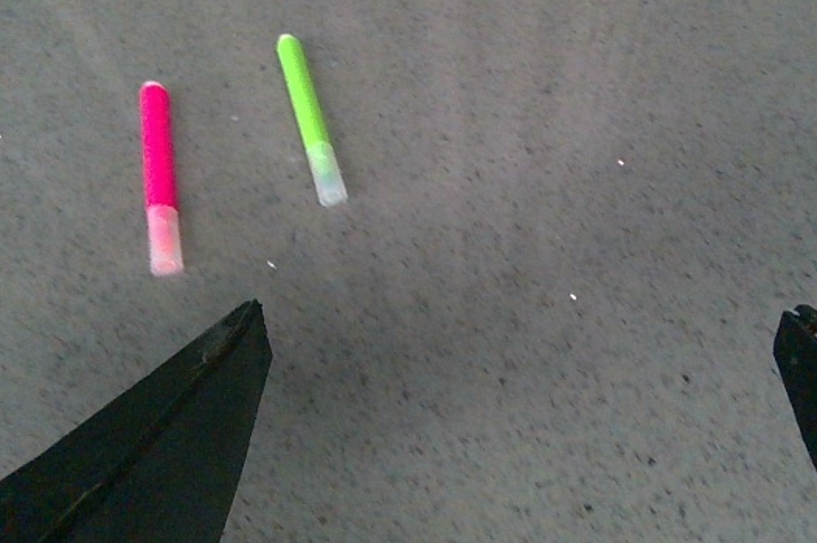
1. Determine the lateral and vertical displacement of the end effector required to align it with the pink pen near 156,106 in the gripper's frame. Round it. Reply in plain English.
You'd move 8 inches to the left and 3 inches down.
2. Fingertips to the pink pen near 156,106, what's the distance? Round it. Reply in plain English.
13 inches.
